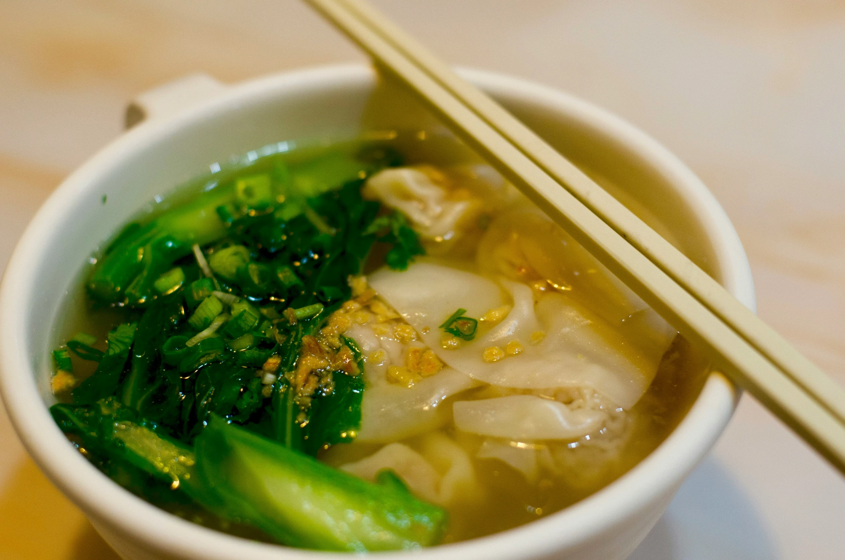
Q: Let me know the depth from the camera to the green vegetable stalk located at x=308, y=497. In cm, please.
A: 15.8 cm
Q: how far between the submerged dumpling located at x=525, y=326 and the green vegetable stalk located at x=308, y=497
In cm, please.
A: 6.2 cm
